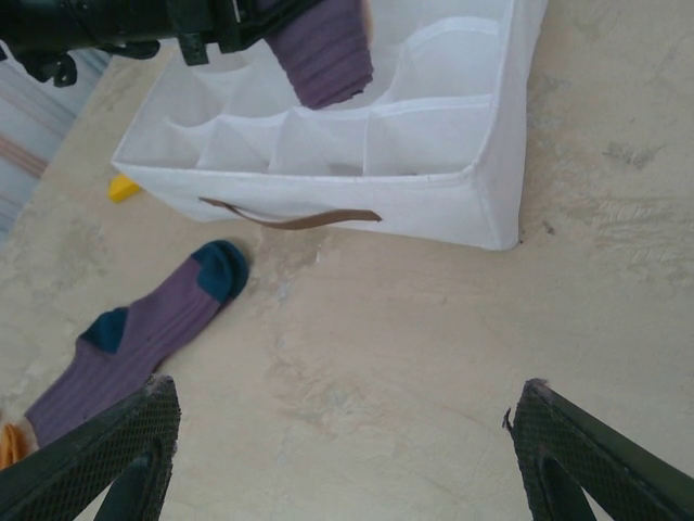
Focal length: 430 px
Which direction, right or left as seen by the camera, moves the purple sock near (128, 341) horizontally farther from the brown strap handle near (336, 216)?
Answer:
left
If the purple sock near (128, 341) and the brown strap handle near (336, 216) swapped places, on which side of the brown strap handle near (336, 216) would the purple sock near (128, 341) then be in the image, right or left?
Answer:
right
